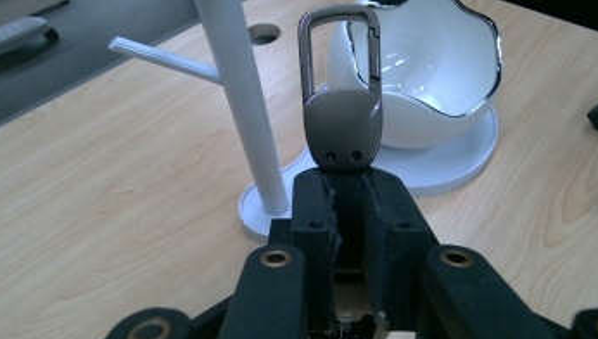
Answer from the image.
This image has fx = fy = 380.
Work out how far pixel [146, 128] is from the camera's viewpoint. Give it in meters. Use a full sentence. Answer: The depth at pixel [146, 128] is 0.379 metres.
Work out how far pixel [0, 220] is from the camera's viewpoint. Give it in meters. Use a full sentence. Answer: Looking through the camera, pixel [0, 220] is about 0.322 metres away.
Depth reading at pixel [38, 317]? Give it in meters. Use a full sentence. Answer: The photo places pixel [38, 317] at a depth of 0.265 metres.
